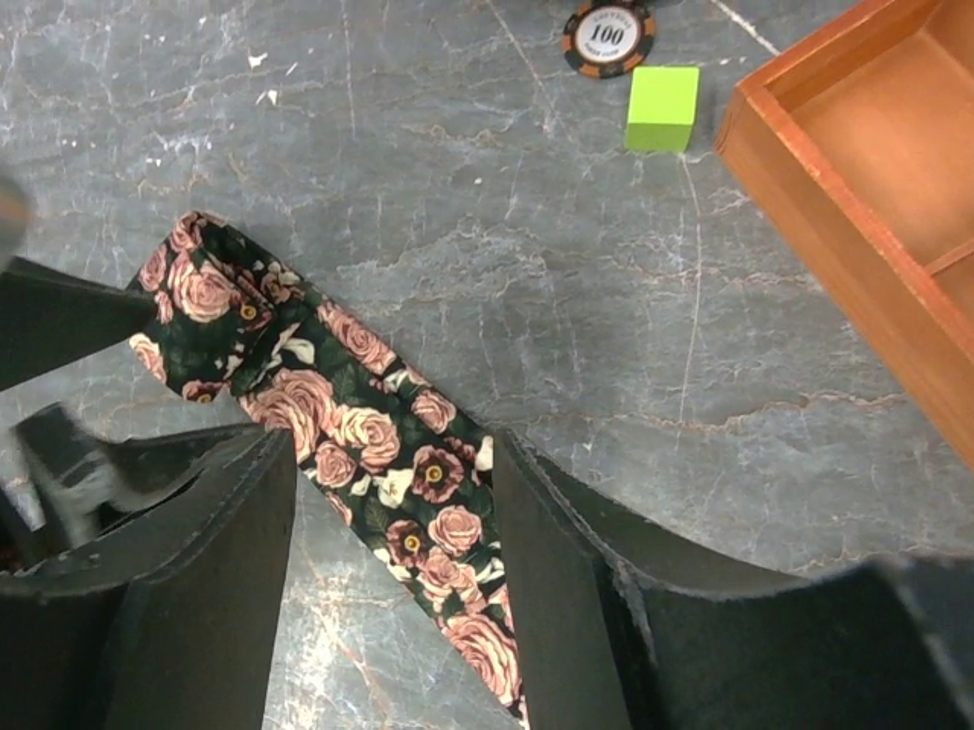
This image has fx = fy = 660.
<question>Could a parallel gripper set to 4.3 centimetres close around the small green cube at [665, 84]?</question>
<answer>Yes</answer>
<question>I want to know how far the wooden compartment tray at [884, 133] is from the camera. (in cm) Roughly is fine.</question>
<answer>Roughly 26 centimetres from the viewpoint.</answer>
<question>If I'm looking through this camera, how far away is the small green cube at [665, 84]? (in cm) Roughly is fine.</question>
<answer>Close to 26 centimetres.</answer>
